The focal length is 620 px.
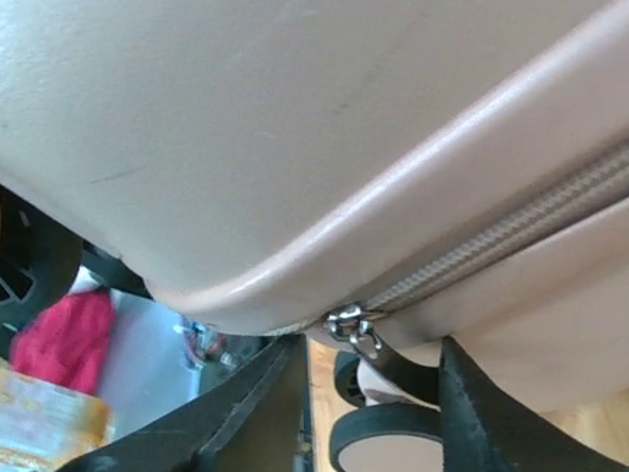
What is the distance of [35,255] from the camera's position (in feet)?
0.59

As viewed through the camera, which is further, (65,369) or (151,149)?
(65,369)

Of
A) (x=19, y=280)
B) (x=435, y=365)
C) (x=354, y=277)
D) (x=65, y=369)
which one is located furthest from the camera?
(x=65, y=369)

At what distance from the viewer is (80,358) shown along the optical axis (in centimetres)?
87.0

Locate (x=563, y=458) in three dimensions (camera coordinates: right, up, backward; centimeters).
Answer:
(3.0, -2.7, -7.1)

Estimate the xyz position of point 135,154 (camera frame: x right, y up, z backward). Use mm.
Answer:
(-30, 14, -112)

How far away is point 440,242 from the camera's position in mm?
114

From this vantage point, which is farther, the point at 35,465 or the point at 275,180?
the point at 35,465

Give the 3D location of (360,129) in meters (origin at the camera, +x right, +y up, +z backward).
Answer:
(0.008, 0.017, -0.101)

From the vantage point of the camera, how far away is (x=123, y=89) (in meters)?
0.10

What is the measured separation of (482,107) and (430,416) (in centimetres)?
8.5

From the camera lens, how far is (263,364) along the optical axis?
0.12 m

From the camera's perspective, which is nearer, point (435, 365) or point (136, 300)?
point (435, 365)

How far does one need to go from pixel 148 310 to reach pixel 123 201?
70.8 cm

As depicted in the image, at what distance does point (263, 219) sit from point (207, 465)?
51 mm

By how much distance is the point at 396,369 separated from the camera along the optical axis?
14.5cm

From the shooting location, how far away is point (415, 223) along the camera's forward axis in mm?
110

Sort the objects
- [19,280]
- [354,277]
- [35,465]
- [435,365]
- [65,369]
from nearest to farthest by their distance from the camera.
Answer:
1. [354,277]
2. [435,365]
3. [19,280]
4. [35,465]
5. [65,369]

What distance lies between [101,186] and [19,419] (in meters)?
0.62

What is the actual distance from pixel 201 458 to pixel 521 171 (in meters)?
0.07

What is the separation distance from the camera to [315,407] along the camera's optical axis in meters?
0.40

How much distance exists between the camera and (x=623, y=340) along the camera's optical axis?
15.6cm
